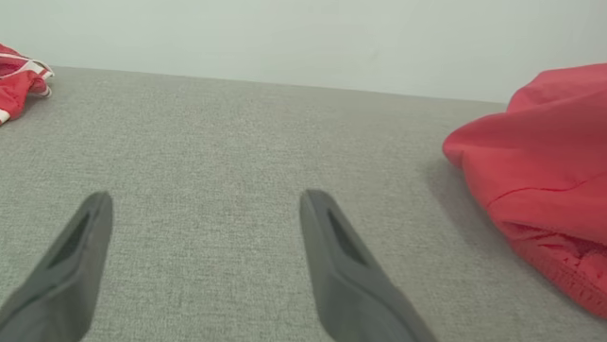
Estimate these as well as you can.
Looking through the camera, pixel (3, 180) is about 26.6 cm away.
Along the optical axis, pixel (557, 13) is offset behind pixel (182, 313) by 52.6 cm.
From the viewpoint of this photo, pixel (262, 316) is 22.7 cm away.
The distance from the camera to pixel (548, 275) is 29.0 cm.
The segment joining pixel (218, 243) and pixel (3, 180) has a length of 15.1 cm.
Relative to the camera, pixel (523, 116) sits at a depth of 30.9 cm.
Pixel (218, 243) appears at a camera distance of 25.8 cm.
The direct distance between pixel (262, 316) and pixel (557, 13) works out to 70.3 cm.
